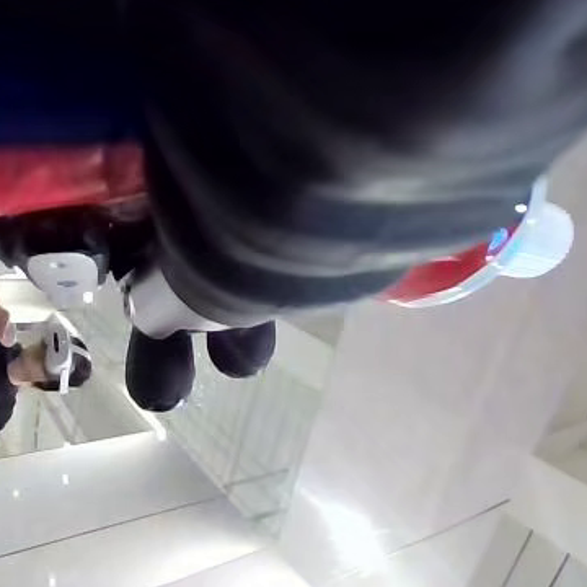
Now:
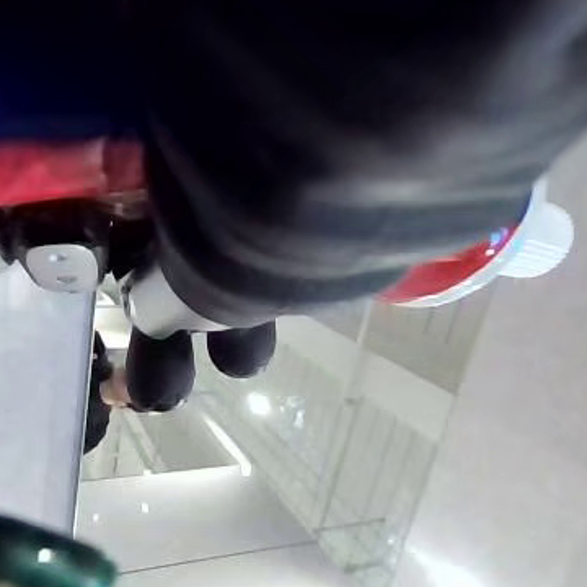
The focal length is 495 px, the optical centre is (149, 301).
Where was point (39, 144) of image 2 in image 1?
moved
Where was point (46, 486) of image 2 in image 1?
out of view
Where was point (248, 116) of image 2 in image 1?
on the gripper
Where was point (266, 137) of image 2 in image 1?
on the gripper
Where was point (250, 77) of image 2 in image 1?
on the gripper
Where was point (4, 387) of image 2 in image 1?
out of view
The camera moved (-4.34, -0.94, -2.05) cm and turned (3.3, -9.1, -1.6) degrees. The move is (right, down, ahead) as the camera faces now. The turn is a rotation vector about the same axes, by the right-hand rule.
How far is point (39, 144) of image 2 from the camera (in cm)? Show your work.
Match in image 1: it moved, so can't triangulate
Depth by eye ≈ 7.7 cm
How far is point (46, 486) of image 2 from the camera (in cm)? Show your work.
Match in image 1: out of view, so can't triangulate
Depth by eye ≈ 60.8 cm
